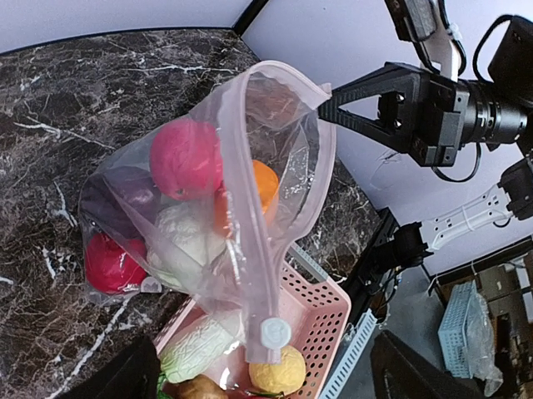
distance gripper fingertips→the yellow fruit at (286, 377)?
Approx. 0.268 m.
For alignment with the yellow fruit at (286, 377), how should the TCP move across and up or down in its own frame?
Right 0.030 m / down 0.235 m.
